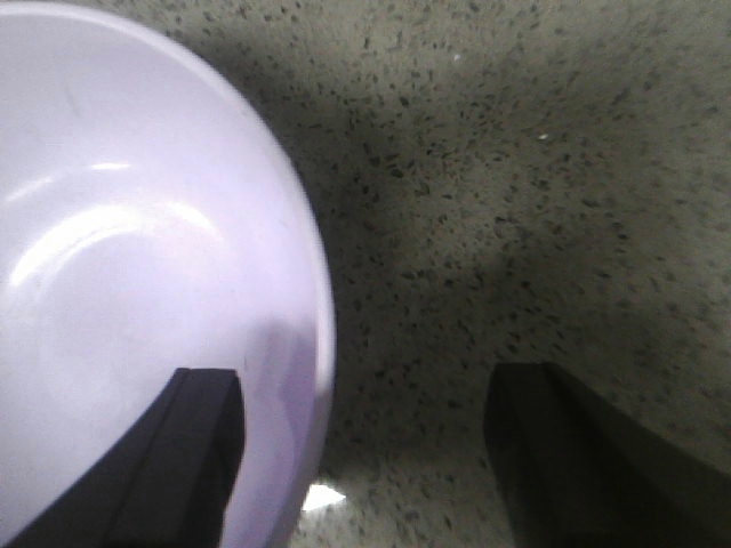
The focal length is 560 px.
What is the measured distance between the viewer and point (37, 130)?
0.144 meters

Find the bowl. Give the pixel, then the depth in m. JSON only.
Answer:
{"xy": [126, 285], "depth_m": 0.157}

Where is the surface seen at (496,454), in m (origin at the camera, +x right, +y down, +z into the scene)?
(0.024, 0.036, 0.104)

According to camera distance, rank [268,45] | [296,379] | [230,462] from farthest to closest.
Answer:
[268,45] > [296,379] > [230,462]

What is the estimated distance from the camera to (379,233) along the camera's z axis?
16.5 centimetres

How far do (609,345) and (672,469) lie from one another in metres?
0.085

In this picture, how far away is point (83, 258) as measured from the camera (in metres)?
0.159

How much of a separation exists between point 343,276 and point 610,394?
7.9 centimetres

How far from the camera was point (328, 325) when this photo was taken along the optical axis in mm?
105

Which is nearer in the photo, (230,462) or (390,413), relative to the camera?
(230,462)

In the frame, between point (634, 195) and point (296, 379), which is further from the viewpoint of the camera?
point (634, 195)

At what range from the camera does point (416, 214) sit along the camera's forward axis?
0.540ft

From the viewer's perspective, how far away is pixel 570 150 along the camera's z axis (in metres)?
0.162

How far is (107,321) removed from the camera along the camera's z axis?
0.157 metres

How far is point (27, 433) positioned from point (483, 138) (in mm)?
149

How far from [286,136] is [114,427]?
95 millimetres

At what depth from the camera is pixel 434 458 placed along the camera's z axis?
0.513 ft

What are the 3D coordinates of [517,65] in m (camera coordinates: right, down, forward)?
(0.044, -0.056, 0.166)
